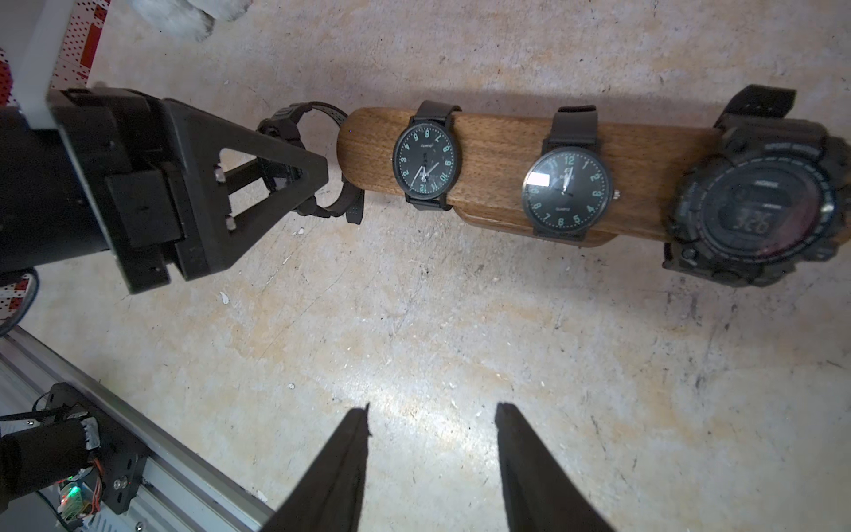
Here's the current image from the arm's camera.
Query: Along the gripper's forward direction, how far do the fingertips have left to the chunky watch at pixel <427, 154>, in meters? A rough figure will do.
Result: 0.11
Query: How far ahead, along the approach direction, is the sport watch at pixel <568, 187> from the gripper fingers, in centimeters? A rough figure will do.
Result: 8
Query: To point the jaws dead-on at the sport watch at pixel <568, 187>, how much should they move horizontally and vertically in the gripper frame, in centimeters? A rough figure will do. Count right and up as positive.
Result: (6, 5)
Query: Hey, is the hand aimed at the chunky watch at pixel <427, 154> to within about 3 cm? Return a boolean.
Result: False
